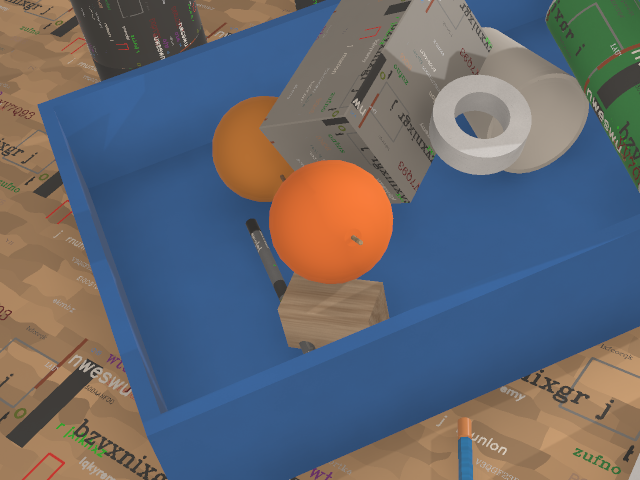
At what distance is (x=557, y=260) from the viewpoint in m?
0.509

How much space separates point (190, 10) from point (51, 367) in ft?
0.967

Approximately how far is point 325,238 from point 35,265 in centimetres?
24.3

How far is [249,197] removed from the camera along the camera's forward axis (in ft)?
2.188

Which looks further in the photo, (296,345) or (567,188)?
(567,188)

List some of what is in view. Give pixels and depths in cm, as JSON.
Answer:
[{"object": "block", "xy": [330, 310], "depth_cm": 56.6}]

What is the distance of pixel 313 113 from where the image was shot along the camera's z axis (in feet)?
1.905

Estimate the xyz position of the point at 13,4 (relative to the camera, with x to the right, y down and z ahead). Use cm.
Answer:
(-28.1, -21.6, 95.6)

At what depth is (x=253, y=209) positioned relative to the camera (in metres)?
0.686

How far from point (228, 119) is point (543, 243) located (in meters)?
0.209

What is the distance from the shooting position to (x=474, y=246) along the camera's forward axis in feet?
2.057

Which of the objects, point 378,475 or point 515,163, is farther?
point 515,163

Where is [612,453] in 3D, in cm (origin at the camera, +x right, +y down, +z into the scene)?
(14.4, 10.5, 51.3)

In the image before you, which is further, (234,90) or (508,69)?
(234,90)

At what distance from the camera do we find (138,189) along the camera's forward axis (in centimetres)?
72.3

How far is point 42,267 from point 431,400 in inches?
11.39

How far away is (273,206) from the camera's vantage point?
0.558m

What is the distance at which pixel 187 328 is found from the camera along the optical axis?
24.37 inches
